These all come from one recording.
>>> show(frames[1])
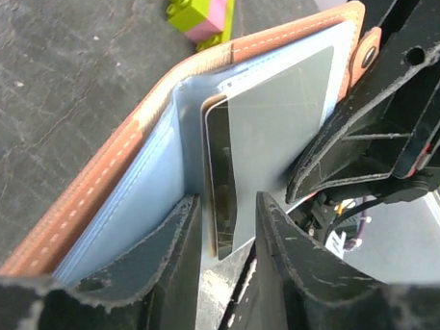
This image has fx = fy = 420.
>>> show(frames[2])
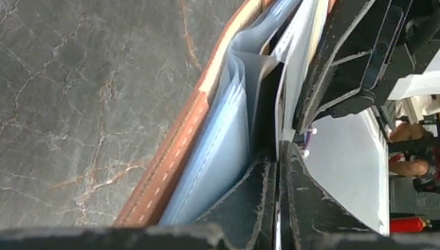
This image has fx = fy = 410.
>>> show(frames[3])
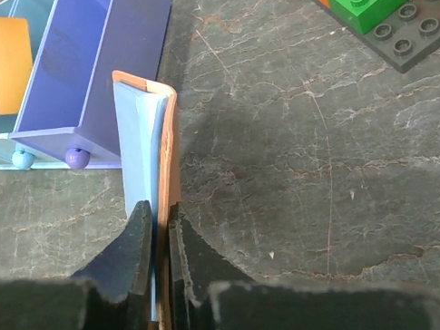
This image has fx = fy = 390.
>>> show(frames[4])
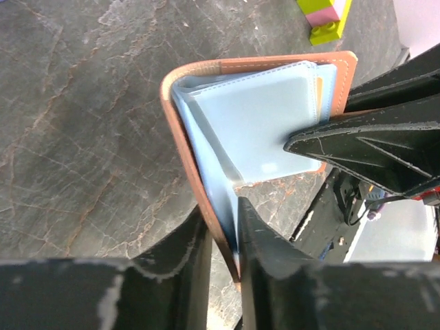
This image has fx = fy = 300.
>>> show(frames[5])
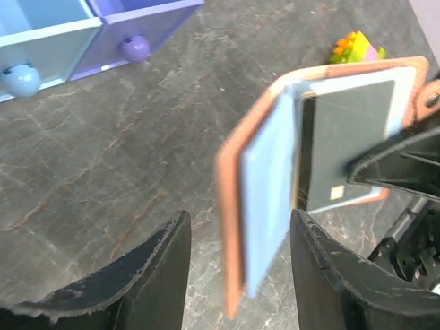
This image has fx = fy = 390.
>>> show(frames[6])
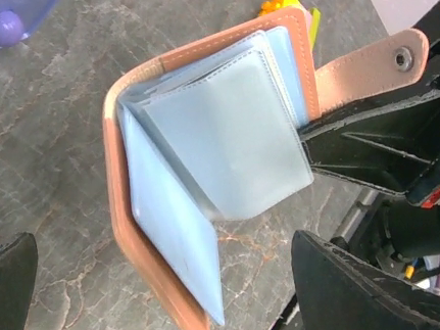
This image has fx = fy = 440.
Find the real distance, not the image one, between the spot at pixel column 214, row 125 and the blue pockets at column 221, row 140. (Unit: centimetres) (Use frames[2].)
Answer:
~0.4 cm
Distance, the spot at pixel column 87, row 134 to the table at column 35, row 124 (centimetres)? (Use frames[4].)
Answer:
~2.5 cm
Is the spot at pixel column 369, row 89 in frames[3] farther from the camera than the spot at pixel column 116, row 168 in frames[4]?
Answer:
yes
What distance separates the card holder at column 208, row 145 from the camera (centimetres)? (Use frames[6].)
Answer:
~19.8 cm
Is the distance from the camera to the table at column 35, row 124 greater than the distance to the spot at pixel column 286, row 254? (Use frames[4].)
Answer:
yes
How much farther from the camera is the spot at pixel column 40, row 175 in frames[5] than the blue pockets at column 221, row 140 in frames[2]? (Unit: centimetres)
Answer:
14.6 cm
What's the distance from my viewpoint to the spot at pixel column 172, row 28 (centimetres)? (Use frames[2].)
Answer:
~35.3 cm
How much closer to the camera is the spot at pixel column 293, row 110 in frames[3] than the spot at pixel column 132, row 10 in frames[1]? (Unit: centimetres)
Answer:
6.7 cm
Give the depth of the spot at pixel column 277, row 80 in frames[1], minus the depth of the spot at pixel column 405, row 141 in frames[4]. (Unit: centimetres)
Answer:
-2.4 cm
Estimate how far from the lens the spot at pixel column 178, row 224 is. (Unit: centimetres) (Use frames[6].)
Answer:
~18.9 cm
